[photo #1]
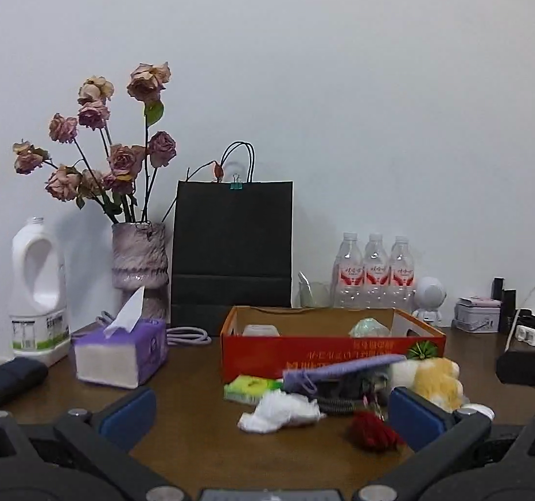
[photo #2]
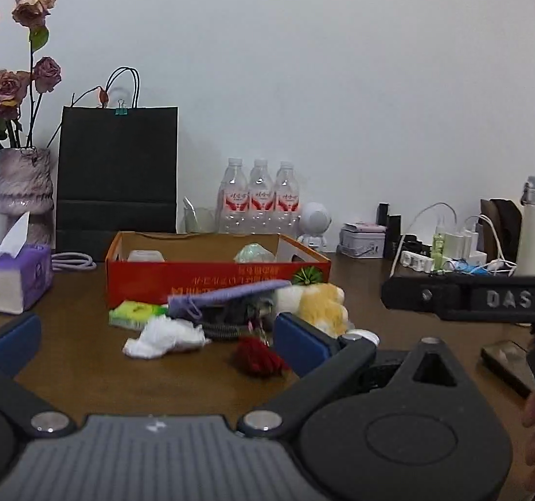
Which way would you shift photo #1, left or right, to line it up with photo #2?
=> left
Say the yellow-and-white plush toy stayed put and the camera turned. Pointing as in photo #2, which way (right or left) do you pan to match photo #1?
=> left
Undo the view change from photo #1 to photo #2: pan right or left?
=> left
